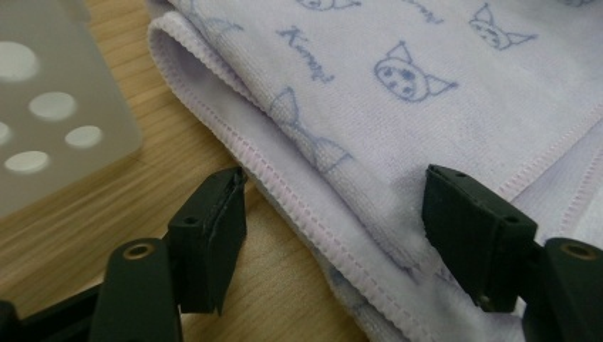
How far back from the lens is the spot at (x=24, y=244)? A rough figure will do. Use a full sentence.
Looking through the camera, the spot at (x=24, y=244) is about 97mm away.
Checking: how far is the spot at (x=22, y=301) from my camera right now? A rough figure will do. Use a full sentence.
The spot at (x=22, y=301) lies at roughly 90mm from the camera.
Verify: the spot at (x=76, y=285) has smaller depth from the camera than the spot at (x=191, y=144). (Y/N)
Y
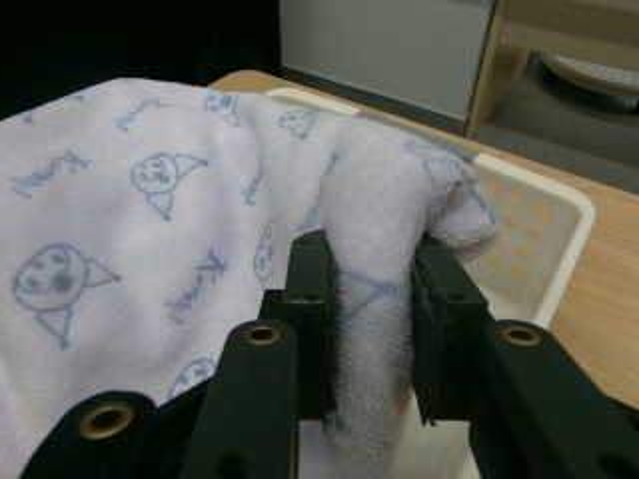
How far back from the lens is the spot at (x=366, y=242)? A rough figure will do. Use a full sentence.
Looking through the camera, the spot at (x=366, y=242) is about 90mm away.
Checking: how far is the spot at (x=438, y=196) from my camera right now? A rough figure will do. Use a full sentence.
The spot at (x=438, y=196) lies at roughly 94mm from the camera.
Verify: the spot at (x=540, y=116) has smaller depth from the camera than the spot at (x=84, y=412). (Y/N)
N
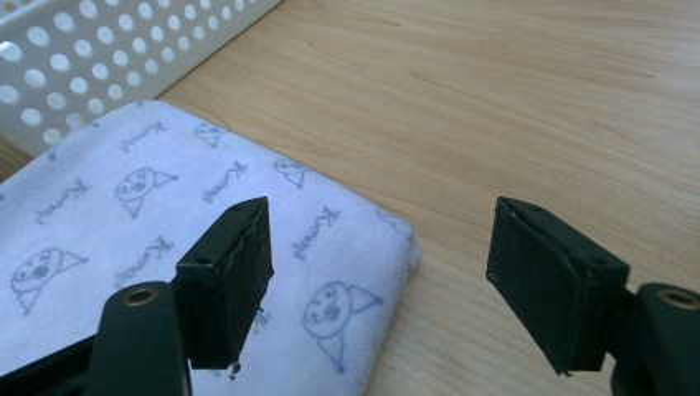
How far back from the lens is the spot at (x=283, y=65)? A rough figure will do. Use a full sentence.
Looking through the camera, the spot at (x=283, y=65) is about 267mm away.
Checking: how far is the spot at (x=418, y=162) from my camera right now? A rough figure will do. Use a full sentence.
The spot at (x=418, y=162) lies at roughly 201mm from the camera.
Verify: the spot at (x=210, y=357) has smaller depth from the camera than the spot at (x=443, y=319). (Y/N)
Y
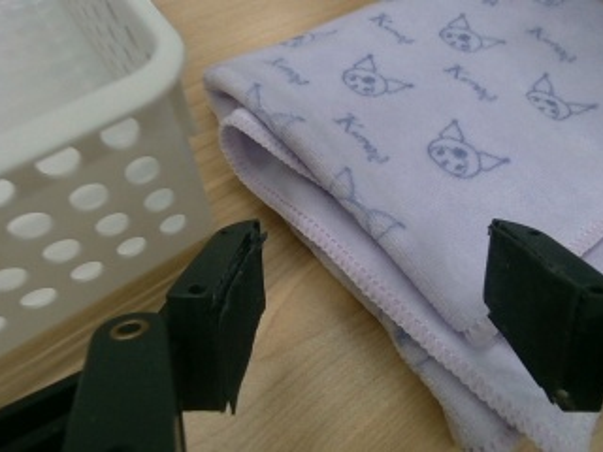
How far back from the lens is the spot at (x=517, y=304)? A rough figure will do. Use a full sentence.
Looking through the camera, the spot at (x=517, y=304) is about 83mm away.
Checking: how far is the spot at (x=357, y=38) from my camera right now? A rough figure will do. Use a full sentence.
The spot at (x=357, y=38) lies at roughly 193mm from the camera.
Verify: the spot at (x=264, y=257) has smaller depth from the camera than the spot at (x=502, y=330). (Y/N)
N
